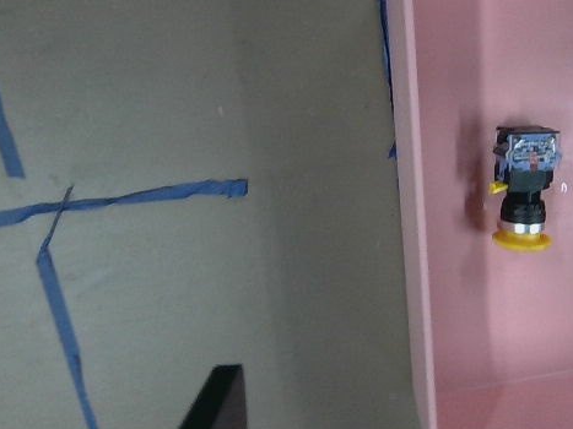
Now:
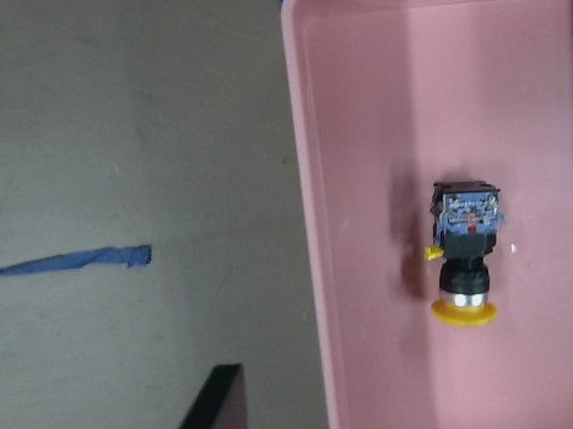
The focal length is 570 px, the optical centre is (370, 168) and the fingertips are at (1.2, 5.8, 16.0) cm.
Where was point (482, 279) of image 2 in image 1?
[540, 210]
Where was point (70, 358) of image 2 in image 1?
[173, 279]
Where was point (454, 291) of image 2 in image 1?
[515, 220]
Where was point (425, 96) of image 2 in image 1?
[492, 48]
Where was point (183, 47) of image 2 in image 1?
[280, 0]
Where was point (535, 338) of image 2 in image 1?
out of view
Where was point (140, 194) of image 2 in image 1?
[239, 132]
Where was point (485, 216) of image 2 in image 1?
[545, 154]
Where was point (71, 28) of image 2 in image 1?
out of view
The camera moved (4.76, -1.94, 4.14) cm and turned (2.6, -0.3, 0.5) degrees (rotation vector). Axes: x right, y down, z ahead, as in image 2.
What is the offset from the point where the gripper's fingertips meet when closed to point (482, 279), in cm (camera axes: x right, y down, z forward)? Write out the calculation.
Match in image 1: (540, 210)
Lens distortion: small
Corrected for the turn = (540, 210) rotated by (-2.6, 0.3, -0.5) degrees = (544, 235)
Parallax in x = 544 - 482 = 62 px
Pixels from centre = 544 - 370 = 174 px
Depth = (focal length * move right - pixels from centre * move ahead) / parallax = (570 * 4.76 - 174 * 4.14) / 62 = (2713.2 - 720.36) / 62 = 1992.84 / 62 = 32.1 cm
Right of the camera = (x - centre x) * depth / focal length = (482 - 370) * 32.1 / 570 = 6.3 cm
Down from the camera = (y - centre y) * depth / focal length = (279 - 168) * 32.1 / 570 = 6.3 cm
From the fingertips = (right, down, depth) - fingertips = (6.3, 6.3, 32.1) - (1.2, 5.8, 16.0) = (5.1, 0.5, 16.1) cm
Between the fingers? no
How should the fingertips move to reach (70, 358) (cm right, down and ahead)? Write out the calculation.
Match in image 1: (173, 279)
Lens distortion: small
Corrected for the turn = (173, 279) rotated by (-2.6, 0.3, -0.5) degrees = (175, 308)
Parallax in x = 175 - 70 = 105 px
Pixels from centre = 175 - 370 = -195 px
Depth = (focal length * move right - pixels from centre * move ahead) / parallax = (570 * 4.76 - (-195) * 4.14) / 105 = (2713.2 - (-807.3)) / 105 = 3520.5 / 105 = 33.5 cm
Right of the camera = (x - centre x) * depth / focal length = (70 - 370) * 33.5 / 570 = -17.6 cm
Down from the camera = (y - centre y) * depth / focal length = (358 - 168) * 33.5 / 570 = 11.2 cm
From the fingertips = (right, down, depth) - fingertips = (-17.6, 11.2, 33.5) - (1.2, 5.8, 16.0) = (-18.8, 5.4, 17.5) cm
Between the fingers? no
